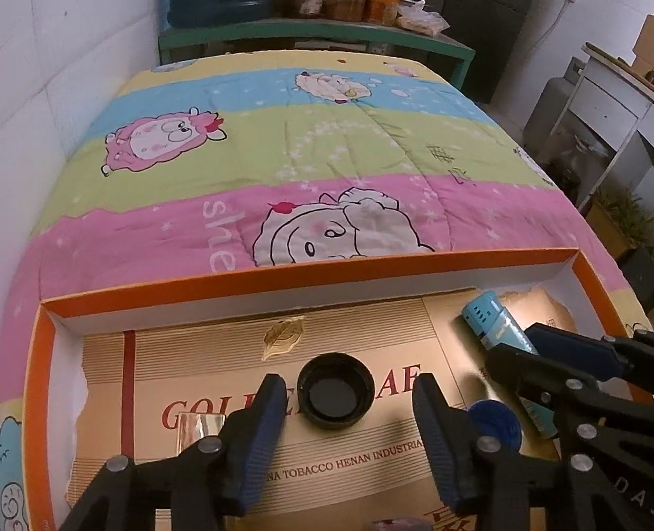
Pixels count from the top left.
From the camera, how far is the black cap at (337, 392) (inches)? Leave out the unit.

4.8

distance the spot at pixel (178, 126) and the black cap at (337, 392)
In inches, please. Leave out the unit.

10.4

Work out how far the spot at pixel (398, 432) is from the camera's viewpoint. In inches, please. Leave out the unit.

4.6

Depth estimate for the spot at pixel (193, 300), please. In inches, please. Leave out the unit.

5.0

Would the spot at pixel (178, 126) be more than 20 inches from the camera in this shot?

no

